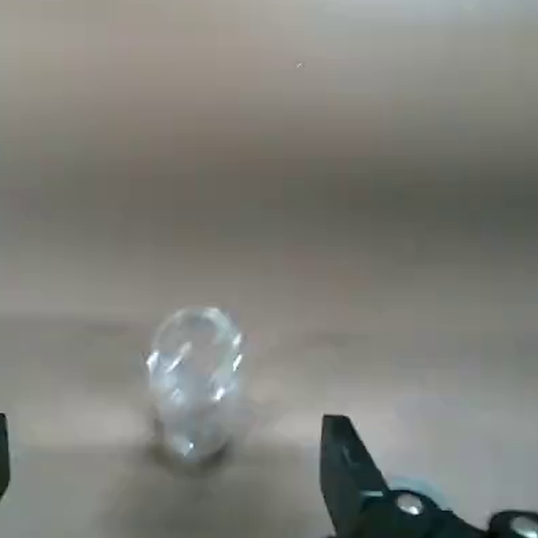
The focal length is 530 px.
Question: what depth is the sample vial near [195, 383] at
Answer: Approx. 204 millimeters

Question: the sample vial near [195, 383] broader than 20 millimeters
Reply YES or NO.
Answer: YES

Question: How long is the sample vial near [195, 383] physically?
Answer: Approx. 60 millimeters

